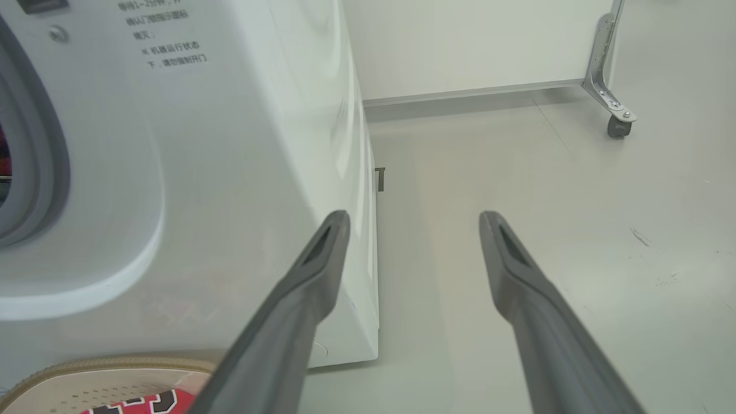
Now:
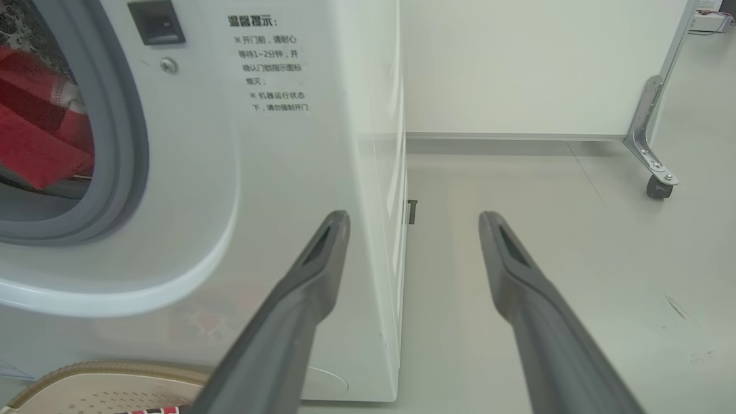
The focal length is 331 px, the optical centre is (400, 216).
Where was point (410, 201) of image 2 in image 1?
[378, 169]
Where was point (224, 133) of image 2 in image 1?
[131, 101]
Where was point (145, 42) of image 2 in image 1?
[27, 11]
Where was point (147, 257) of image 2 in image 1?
[91, 248]
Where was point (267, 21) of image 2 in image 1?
out of view
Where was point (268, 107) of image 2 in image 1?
[164, 62]
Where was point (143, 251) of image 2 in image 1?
[86, 242]
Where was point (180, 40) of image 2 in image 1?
[63, 5]
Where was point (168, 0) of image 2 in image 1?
out of view
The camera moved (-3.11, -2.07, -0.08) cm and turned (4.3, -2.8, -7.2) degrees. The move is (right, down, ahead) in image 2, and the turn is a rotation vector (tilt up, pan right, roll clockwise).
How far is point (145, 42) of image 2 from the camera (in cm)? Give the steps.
Match in image 1: (27, 11)
Lens distortion: too large to triangulate
Depth ~ 17.6 cm
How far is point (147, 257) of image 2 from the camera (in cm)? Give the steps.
Match in image 1: (91, 248)
Lens distortion: too large to triangulate
Depth ~ 29.4 cm
